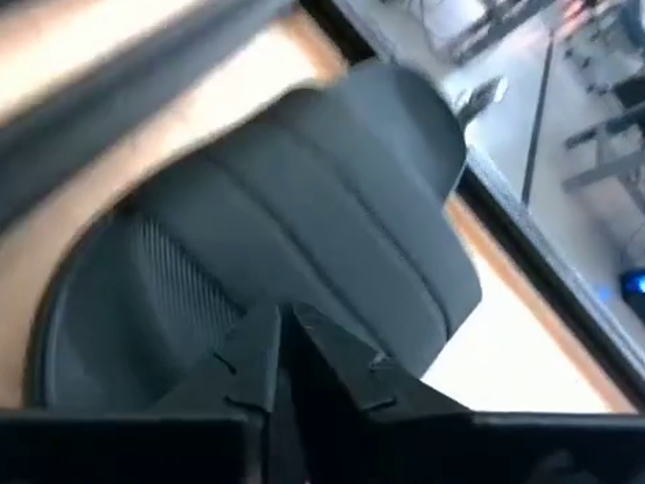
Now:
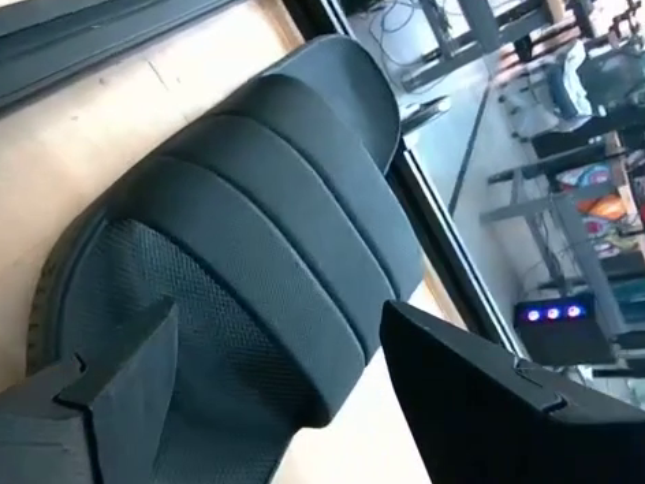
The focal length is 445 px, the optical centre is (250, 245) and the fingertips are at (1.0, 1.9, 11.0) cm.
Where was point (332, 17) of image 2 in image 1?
[370, 41]
